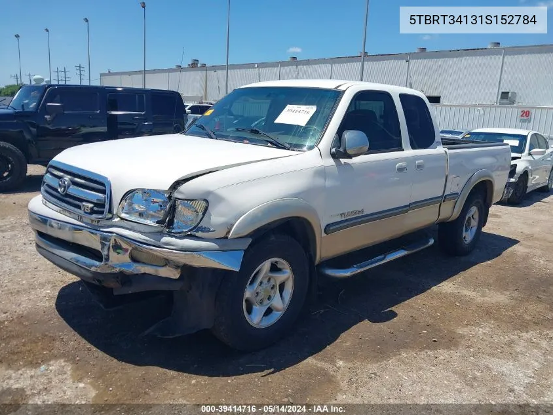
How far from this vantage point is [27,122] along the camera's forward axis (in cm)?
904

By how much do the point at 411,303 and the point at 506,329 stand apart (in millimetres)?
862

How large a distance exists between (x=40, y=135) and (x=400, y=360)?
835 centimetres

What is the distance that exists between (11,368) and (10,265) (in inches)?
82.3

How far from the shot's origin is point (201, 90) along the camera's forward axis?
45.5 metres

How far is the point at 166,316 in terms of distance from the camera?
12.9 feet

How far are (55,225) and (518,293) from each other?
15.2 feet

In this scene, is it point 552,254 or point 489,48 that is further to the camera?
point 489,48

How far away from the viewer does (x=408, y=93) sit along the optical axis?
4.99 metres

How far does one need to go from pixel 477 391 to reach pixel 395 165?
2.05m

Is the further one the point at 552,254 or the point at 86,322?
the point at 552,254

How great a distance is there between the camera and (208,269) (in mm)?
3050

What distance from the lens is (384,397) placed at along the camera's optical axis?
3024mm

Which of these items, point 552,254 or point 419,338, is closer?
point 419,338

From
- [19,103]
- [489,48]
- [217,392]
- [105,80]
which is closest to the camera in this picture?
[217,392]

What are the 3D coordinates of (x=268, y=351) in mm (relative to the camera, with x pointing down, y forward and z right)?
(1081, 3484, -62)

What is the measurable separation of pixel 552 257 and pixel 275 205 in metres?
5.07

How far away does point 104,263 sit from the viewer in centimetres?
300

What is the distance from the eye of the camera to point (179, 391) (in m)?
2.93

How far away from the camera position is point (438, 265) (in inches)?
229

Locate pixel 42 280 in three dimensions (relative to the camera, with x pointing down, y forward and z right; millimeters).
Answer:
(713, 4533, -2297)

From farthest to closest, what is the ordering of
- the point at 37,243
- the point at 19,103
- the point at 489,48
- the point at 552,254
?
the point at 489,48, the point at 19,103, the point at 552,254, the point at 37,243

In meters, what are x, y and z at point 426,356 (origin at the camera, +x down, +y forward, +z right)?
(1.16, 3.58, 1.16)
